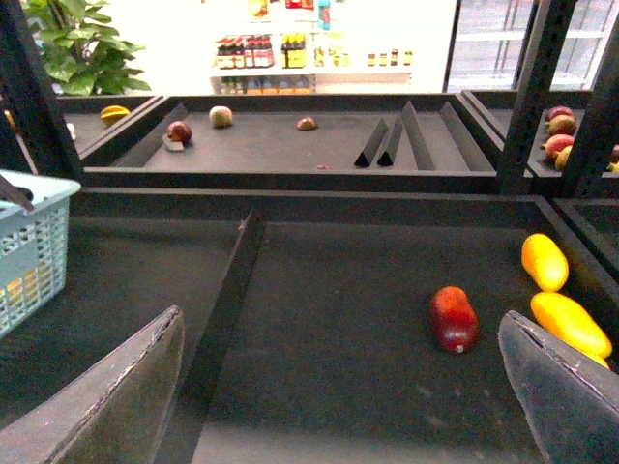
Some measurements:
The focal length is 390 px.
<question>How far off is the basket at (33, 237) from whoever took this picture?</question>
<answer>58 centimetres.</answer>
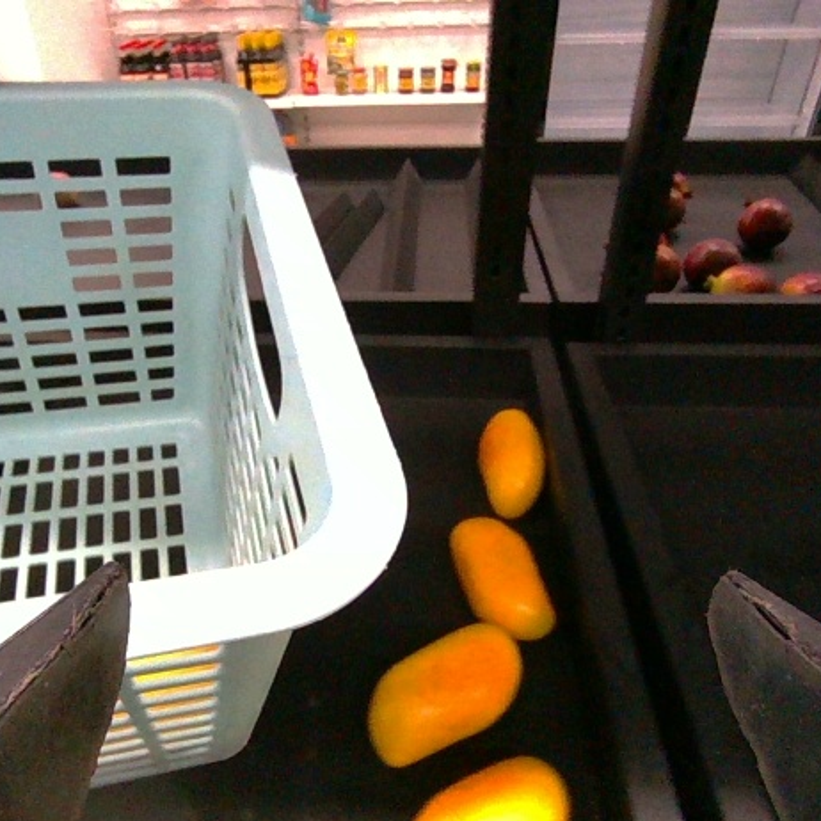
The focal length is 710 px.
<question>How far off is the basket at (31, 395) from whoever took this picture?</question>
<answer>40 centimetres.</answer>
